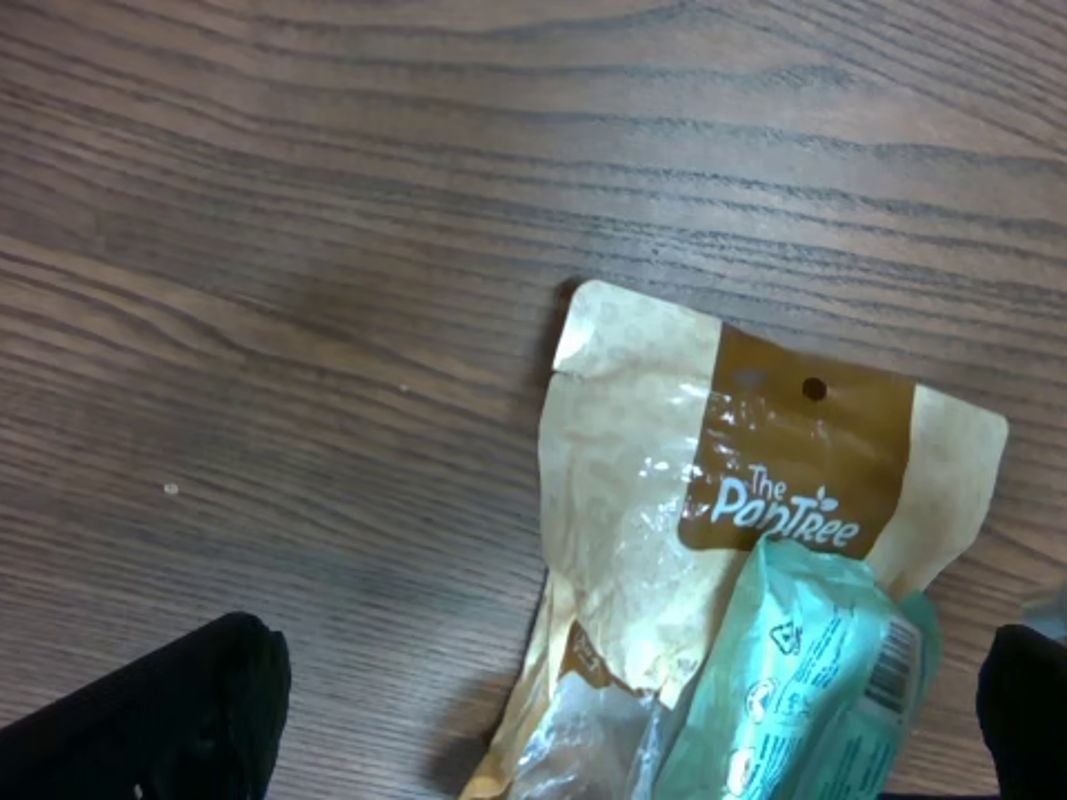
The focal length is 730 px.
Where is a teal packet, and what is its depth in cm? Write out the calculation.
Pixel: (825, 654)
Edge pixels: (708, 659), (902, 737)
Size in the image = √((902 − 708)² + (737 − 659)²) = 209 px
Physical size ≈ 6.3 cm
Distance = focal length × physical size ÷ size in the image = 730 × 6.3 ÷ 209 = 22.0 cm
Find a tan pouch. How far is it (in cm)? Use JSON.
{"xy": [725, 441], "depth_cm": 20.1}
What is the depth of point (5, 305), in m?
0.200
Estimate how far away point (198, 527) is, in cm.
22.0
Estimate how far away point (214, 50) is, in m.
0.193
